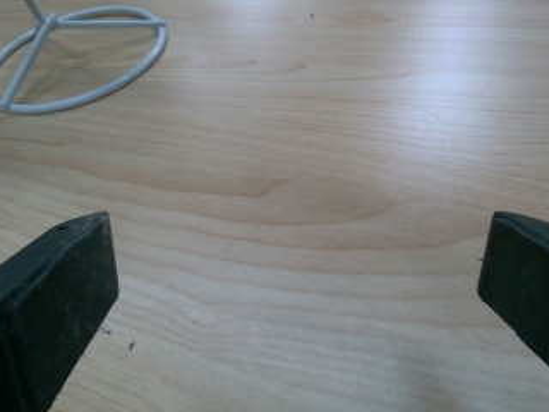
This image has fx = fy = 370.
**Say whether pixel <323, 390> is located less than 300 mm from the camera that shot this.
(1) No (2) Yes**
(2) Yes

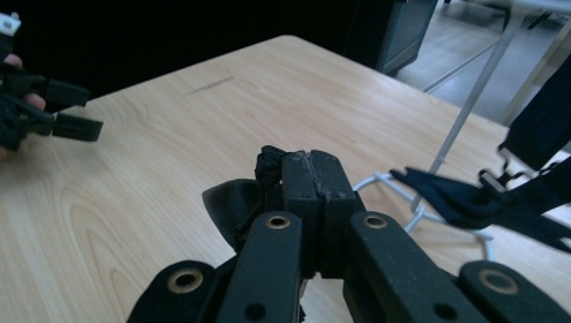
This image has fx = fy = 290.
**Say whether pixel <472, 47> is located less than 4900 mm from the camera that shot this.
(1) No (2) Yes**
(2) Yes

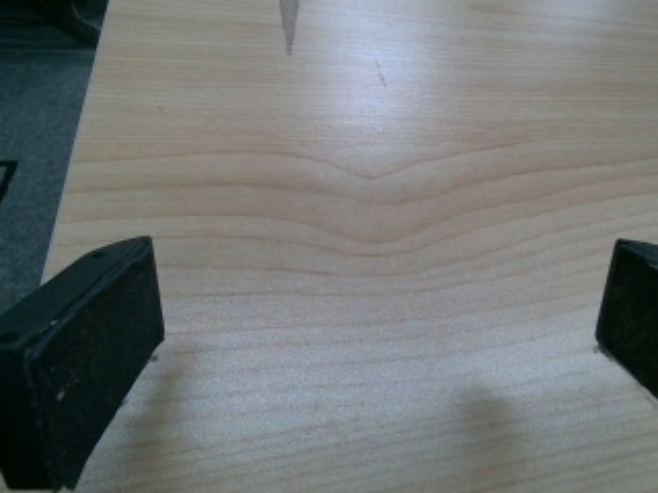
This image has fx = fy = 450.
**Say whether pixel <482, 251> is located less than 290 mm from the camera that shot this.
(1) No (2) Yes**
(2) Yes

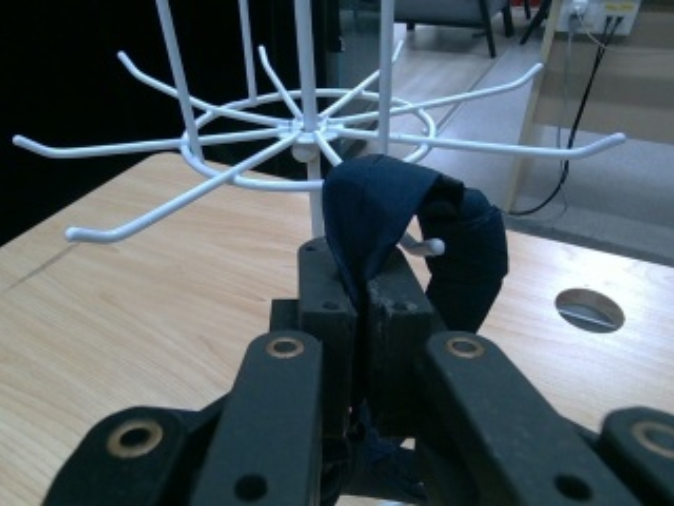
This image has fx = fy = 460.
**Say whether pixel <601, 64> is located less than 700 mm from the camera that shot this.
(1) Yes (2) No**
(2) No

